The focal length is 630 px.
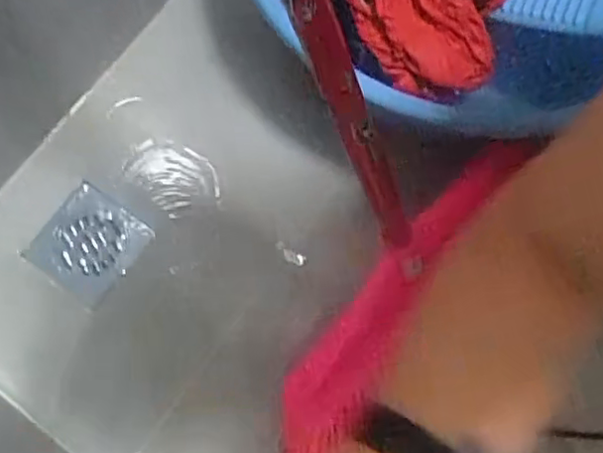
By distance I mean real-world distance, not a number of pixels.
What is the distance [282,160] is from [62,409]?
359 mm

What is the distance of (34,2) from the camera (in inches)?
26.21

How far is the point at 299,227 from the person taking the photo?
2.255 feet

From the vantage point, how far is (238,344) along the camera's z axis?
0.627 meters

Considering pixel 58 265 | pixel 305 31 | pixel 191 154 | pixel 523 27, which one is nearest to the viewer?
pixel 305 31

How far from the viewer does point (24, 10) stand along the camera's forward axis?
67.2 centimetres

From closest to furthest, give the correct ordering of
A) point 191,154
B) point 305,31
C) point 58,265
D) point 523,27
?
point 305,31, point 523,27, point 58,265, point 191,154

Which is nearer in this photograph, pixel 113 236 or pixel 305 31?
pixel 305 31

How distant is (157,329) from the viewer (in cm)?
62.2

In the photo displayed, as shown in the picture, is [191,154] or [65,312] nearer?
[65,312]

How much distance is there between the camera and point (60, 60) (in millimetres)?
761

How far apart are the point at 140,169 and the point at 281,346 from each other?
0.249m

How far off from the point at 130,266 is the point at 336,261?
0.213 meters

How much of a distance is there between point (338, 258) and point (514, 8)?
29.0cm

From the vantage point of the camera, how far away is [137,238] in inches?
26.14

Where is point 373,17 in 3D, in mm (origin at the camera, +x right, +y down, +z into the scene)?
(66, -192, 576)

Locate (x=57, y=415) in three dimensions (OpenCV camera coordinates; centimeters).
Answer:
(-22.9, 17.7, 58.8)

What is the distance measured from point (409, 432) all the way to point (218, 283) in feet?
1.227

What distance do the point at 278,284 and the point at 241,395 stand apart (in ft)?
0.378

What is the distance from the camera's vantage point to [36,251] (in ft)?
2.089

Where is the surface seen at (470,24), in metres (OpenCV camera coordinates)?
(0.154, -0.183, 0.569)

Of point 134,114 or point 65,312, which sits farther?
point 134,114

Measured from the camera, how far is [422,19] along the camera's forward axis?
22.47 inches
